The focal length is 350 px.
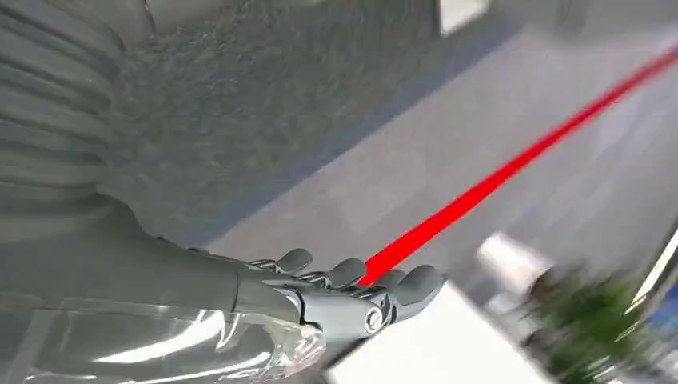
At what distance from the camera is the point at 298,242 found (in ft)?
4.681
